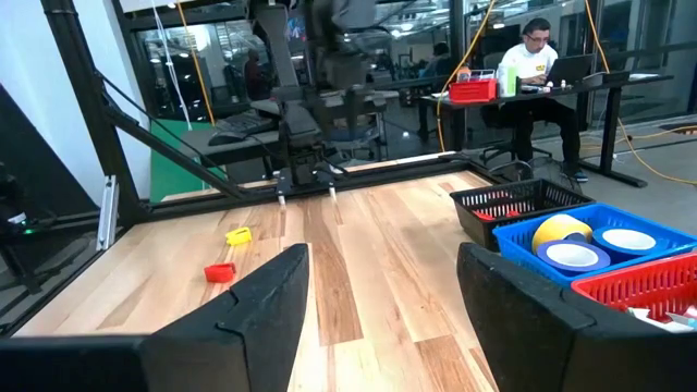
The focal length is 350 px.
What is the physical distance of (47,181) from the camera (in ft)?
8.289

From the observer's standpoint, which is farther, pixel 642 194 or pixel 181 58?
pixel 181 58

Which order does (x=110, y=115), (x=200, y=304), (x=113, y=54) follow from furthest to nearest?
(x=113, y=54)
(x=110, y=115)
(x=200, y=304)

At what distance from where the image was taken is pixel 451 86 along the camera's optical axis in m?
2.459

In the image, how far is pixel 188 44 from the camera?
2.915 m

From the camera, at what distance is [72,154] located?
2849 mm

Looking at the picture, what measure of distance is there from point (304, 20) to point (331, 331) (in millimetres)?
421

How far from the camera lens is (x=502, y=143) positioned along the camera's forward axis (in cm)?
313.8

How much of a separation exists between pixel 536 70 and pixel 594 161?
1233 millimetres

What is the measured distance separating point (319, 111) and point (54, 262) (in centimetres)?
51.2

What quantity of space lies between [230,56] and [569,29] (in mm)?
3142

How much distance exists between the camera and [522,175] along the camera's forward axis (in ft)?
2.203

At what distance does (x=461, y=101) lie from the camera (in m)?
2.420

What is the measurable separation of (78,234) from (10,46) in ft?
9.940

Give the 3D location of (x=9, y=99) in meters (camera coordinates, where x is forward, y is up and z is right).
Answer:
(2.434, 0.687, -2.414)

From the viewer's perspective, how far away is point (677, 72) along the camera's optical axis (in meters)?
3.573

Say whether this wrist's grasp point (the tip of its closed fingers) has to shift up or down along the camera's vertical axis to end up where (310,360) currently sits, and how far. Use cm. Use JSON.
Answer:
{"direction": "down", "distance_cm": 13.1}

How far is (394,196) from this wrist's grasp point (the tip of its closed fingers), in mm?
593

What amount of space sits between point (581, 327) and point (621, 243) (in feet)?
1.211

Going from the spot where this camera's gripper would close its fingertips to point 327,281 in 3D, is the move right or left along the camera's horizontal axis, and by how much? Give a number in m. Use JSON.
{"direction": "left", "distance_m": 0.045}

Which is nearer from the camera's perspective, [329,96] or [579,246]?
[579,246]

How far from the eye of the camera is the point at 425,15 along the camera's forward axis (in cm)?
345.6

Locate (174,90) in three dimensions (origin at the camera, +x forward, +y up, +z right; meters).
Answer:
(3.066, 0.940, -1.581)

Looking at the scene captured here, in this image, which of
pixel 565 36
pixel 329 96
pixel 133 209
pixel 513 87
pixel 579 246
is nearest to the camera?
pixel 579 246

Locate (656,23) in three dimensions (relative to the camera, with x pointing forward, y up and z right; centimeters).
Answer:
(345.5, 173.1, 298.1)

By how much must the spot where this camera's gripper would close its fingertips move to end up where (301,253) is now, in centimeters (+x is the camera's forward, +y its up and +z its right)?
(-1.2, 0.3, -2.5)
